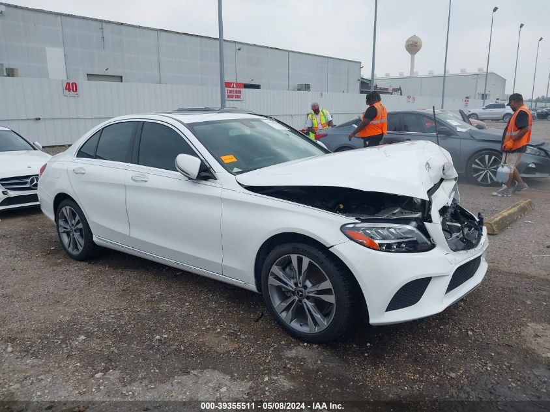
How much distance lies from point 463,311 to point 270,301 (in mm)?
1595

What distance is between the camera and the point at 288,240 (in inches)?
124

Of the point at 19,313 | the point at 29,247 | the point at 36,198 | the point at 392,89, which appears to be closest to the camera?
the point at 19,313

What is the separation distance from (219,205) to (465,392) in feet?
6.88

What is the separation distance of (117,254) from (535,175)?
760 cm

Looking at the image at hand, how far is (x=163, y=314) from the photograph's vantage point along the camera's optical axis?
3729 mm

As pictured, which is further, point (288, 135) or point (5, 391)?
point (288, 135)

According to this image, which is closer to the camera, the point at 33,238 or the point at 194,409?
the point at 194,409

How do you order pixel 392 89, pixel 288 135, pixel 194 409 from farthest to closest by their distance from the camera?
pixel 392 89
pixel 288 135
pixel 194 409

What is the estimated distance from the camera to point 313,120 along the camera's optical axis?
11312 millimetres

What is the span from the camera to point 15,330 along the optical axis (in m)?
3.51

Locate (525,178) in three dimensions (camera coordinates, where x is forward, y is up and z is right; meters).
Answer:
(9.23, 0.58, 5.15)

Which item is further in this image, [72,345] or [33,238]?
[33,238]

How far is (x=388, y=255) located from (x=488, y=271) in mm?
2221

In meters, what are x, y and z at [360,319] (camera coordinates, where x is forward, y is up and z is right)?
(3.55, -0.90, 0.68)

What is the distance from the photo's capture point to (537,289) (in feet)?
13.3

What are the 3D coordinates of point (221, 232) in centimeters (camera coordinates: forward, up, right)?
(349, -21, -42)

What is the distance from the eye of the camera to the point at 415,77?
222 feet

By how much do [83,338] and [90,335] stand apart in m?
0.06

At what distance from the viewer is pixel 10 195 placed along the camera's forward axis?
22.7ft

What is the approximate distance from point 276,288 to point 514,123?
20.8ft

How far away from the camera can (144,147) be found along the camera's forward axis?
14.1ft

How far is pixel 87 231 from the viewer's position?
4.77m
